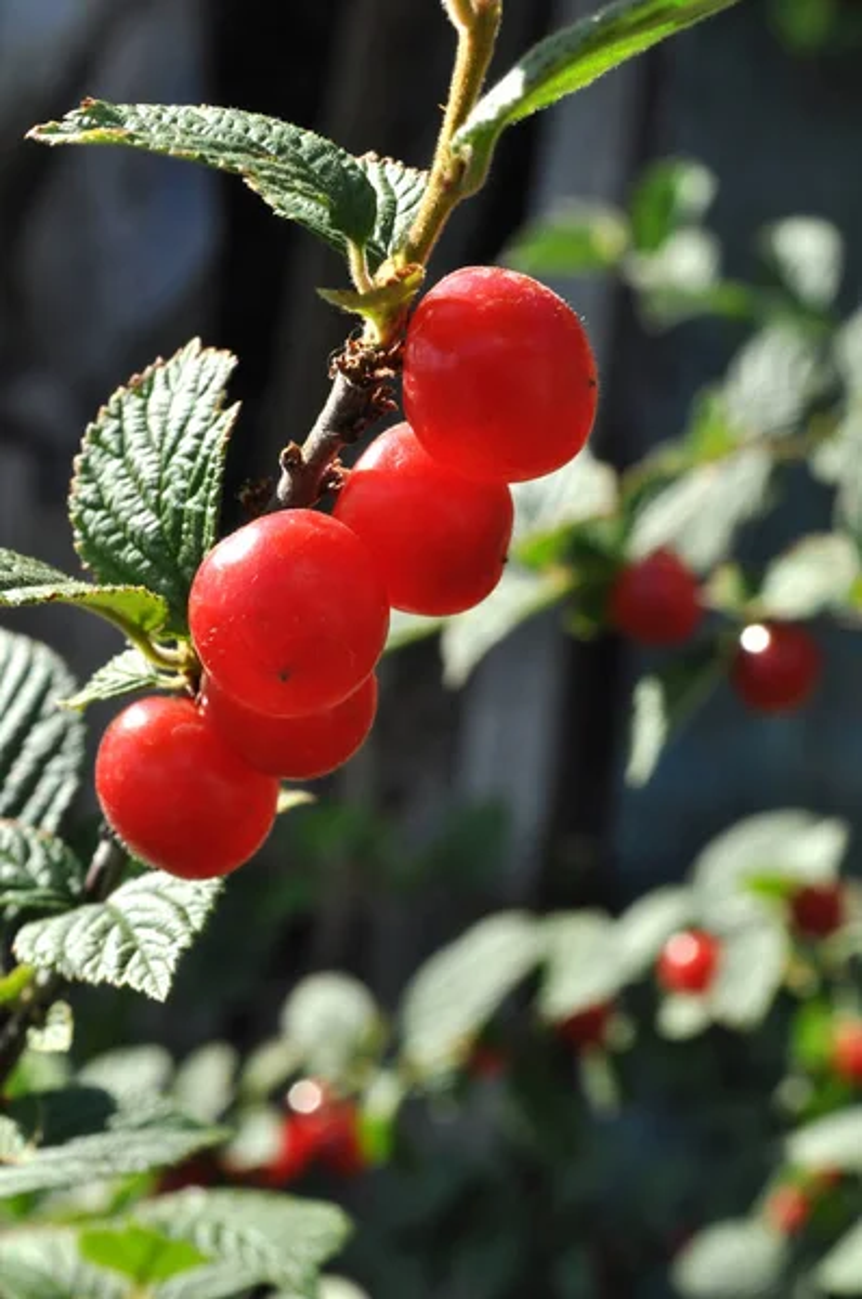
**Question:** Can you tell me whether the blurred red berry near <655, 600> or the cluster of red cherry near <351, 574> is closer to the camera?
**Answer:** The cluster of red cherry.

